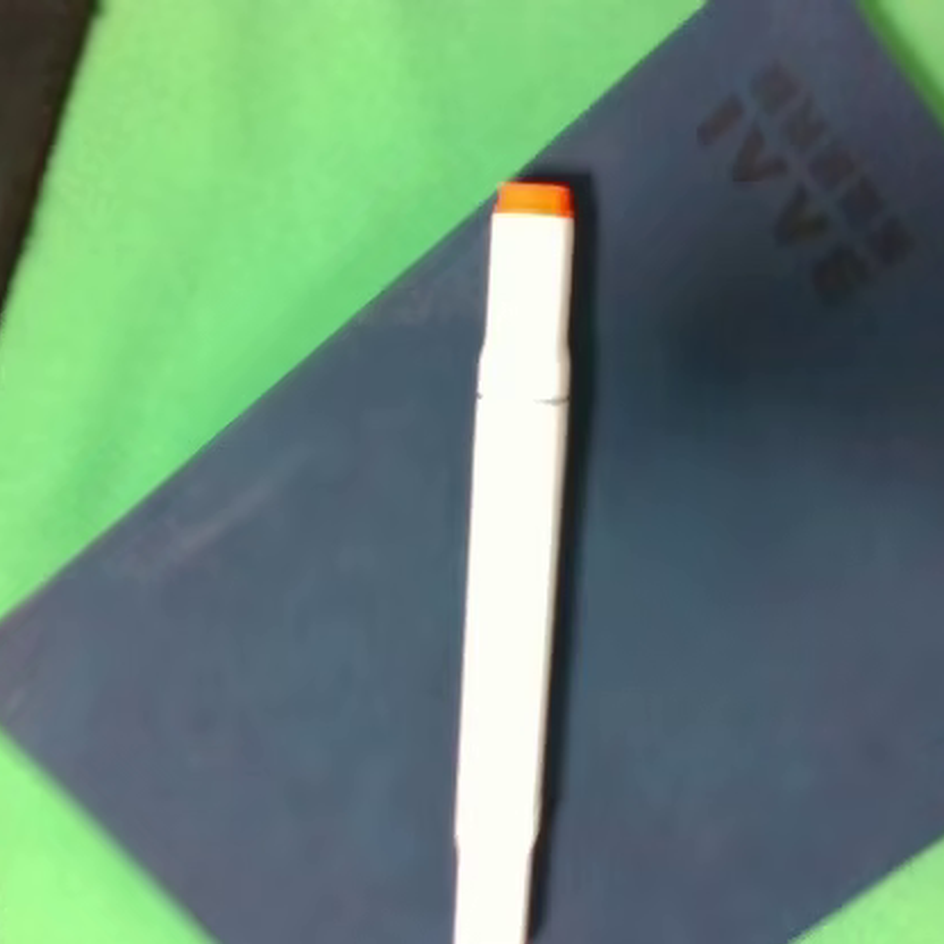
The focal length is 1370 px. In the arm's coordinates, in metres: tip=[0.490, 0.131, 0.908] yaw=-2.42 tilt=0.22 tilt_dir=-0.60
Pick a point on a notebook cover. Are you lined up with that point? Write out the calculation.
Notebook cover: at (883, 545)
Spot straight below the gripper: (546, 570)
Error right in the picture ~ 0.066 m
Error up in the picture ~ 0.003 m
Picture right, in the arm's axes = (cos(yaw), sin(yaw)) = (cos(-2.42), sin(-2.42)) = (-0.751, -0.661)
Picture up, in the arm's axes = (-sin(yaw), cos(yaw)) = (0.661, -0.751)
Move = error right * picture right + error up * picture up = 0.066 * (-0.751, -0.661) + 0.003 * (0.661, -0.751) = (-0.048, -0.046) m
New position = tip + move = (0.490, 0.131) + (-0.048, -0.046) = (0.442, 0.085) m
Length of the move = sqrt((-0.048)**2 + (-0.046)**2) = 0.066 m
Lined up (within 0.02 m)? 0.066 >= 0.02, so no
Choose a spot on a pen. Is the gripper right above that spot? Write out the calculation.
Pen: at (520, 407)
Spot straight below the gripper: (546, 570)
Error right in the picture ~ -0.004 m
Error up in the picture ~ 0.032 m
Picture right, in the arm's axes = (cos(yaw), sin(yaw)) = (cos(-2.42), sin(-2.42)) = (-0.751, -0.661)
Picture up, in the arm's axes = (-sin(yaw), cos(yaw)) = (0.661, -0.751)
Move = error right * picture right + error up * picture up = -0.004 * (-0.751, -0.661) + 0.032 * (0.661, -0.751) = (0.024, -0.021) m
New position = tip + move = (0.490, 0.131) + (0.024, -0.021) = (0.514, 0.110) m
Length of the move = sqrt(0.024**2 + (-0.021)**2) = 0.032 m
Lined up (within 0.02 m)? 0.032 >= 0.02, so no
